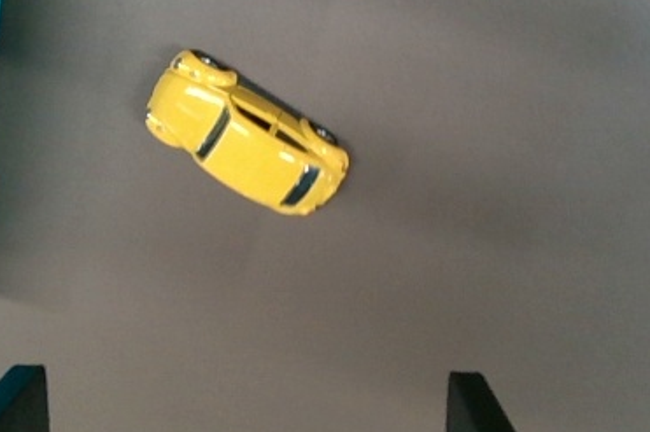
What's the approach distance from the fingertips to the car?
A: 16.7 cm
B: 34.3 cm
A

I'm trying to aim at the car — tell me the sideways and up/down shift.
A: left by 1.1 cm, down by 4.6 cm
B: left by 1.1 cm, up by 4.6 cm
B

